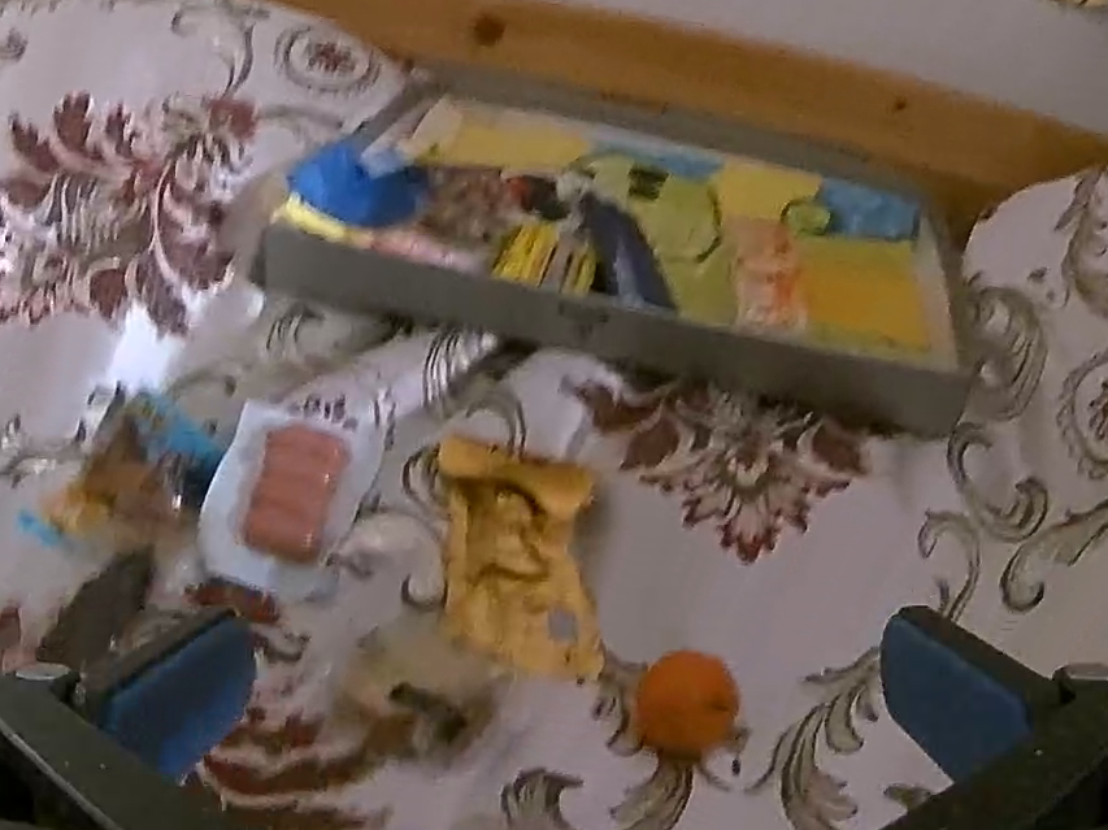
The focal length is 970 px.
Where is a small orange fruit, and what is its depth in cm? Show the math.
Position in the image: (689, 702)
Opposite edges: (634, 705), (739, 705)
Span in the image = 739 − 634 = 105 px
Actual span ≈ 3.6 cm
Distance from the camera = focal length × actual span ÷ span in the image = 970 × 3.6 ÷ 105 = 33.3 cm
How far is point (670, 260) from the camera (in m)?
0.545
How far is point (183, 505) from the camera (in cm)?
37.2
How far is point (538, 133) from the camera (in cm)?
64.9
